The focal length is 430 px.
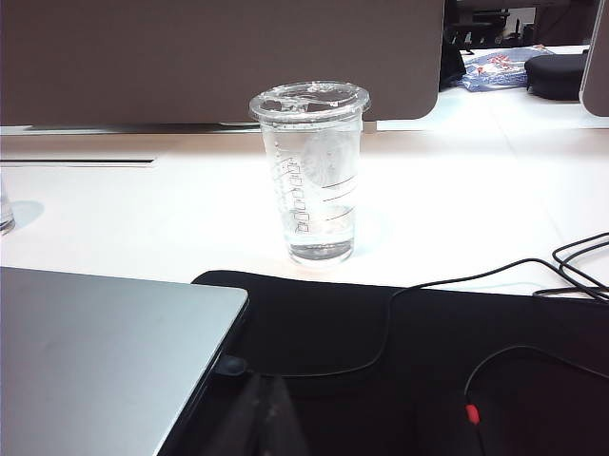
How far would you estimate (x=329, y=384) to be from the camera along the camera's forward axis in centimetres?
26.6

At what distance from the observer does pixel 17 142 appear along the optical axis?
80.3 centimetres

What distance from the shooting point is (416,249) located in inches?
15.87

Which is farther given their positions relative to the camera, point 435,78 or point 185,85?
point 185,85

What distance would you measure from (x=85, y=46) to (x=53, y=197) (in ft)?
0.94

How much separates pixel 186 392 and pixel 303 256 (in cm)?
16.8

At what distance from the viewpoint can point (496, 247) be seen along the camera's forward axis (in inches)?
15.61

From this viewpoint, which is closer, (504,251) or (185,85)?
(504,251)

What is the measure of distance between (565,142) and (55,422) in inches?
25.72

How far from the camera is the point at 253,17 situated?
637 mm

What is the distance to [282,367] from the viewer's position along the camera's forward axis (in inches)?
11.01

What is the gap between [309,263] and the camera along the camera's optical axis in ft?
1.27

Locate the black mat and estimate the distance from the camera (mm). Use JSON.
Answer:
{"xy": [428, 361], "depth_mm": 276}

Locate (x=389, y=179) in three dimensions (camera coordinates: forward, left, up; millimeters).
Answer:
(544, -100, 60)

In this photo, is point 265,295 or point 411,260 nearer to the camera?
point 265,295

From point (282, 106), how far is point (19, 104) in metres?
0.70

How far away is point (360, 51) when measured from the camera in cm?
64.1

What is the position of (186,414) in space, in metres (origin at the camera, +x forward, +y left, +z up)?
(0.243, 0.069, -0.105)
